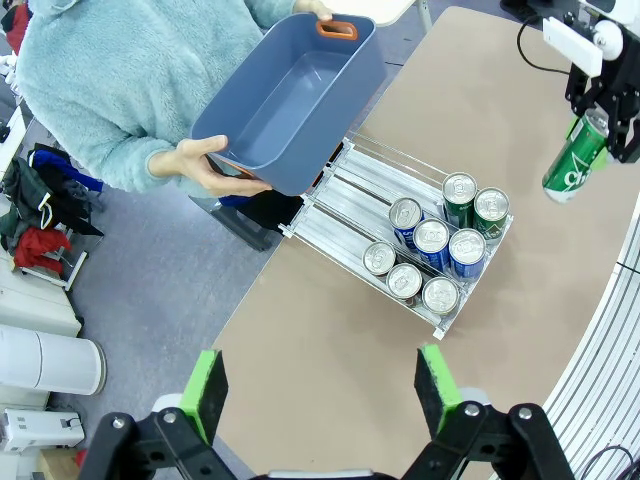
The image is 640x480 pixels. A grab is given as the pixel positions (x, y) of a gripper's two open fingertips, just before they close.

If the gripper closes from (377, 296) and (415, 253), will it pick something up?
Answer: No

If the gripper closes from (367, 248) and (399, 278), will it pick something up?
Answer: No

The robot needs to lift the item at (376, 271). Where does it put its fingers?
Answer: [[381, 287], [408, 258]]

